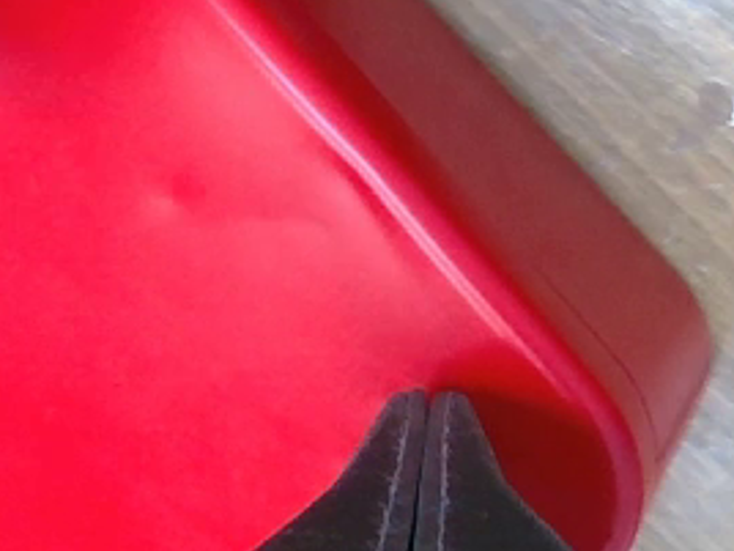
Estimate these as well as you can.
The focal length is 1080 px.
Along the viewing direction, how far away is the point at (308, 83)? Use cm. 14.9 cm
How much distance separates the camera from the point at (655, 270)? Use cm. 18.9 cm
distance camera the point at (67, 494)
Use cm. 18.3 cm
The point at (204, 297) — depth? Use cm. 16.2 cm
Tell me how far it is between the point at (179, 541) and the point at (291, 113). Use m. 0.073 m
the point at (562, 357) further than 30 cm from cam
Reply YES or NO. NO
